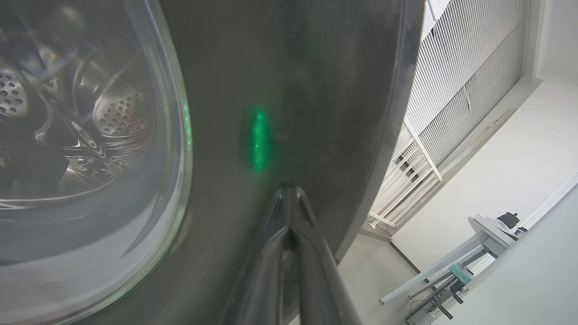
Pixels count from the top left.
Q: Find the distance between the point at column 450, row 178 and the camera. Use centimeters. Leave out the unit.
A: 201.0
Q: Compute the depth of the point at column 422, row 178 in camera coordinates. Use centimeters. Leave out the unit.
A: 203.7
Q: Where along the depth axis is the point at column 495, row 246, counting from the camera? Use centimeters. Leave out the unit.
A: 103.1
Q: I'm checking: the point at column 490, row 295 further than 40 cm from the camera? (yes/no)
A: yes
